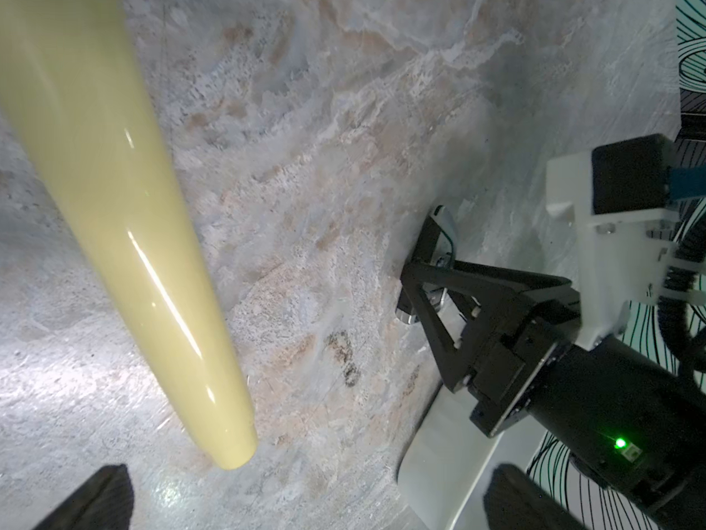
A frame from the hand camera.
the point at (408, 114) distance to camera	21.8cm
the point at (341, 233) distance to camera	21.0cm
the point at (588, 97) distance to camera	39.0cm
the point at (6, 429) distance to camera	11.8cm
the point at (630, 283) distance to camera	20.5cm
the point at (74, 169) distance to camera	8.9cm
